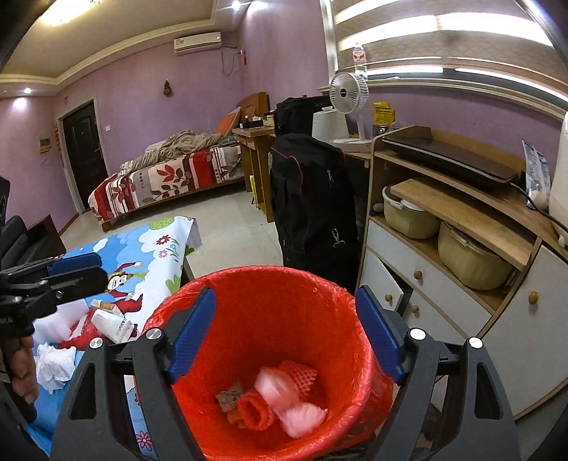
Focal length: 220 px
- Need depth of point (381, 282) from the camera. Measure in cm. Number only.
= 65.4
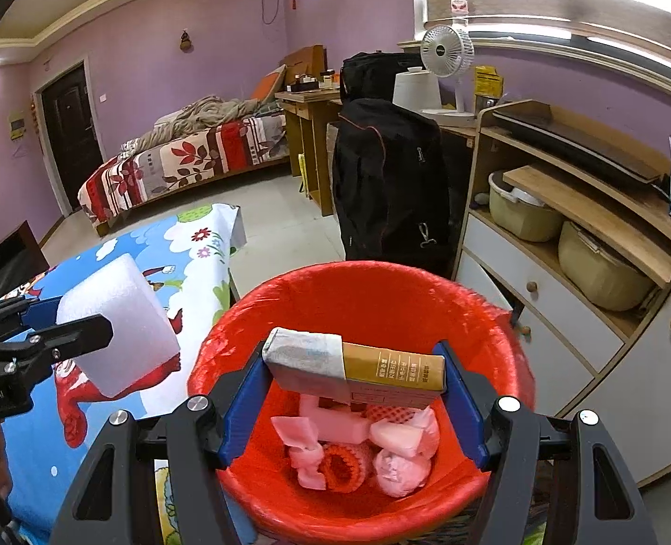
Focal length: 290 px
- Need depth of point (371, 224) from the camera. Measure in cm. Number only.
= 80.1
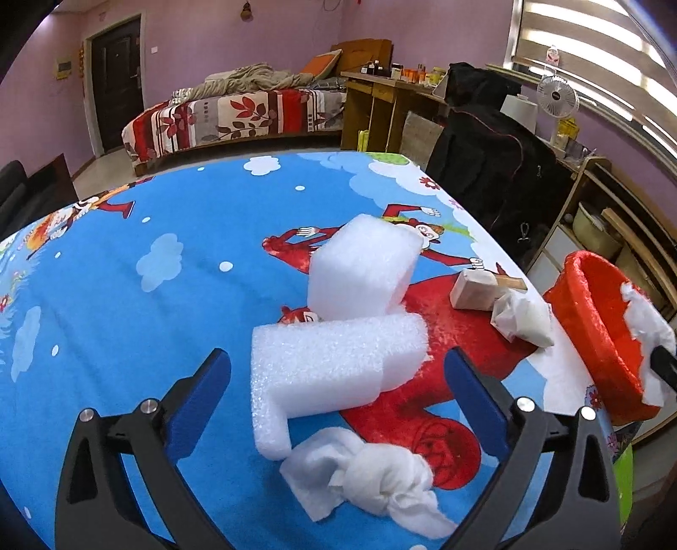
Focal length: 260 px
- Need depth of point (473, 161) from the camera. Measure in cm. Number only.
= 70.0
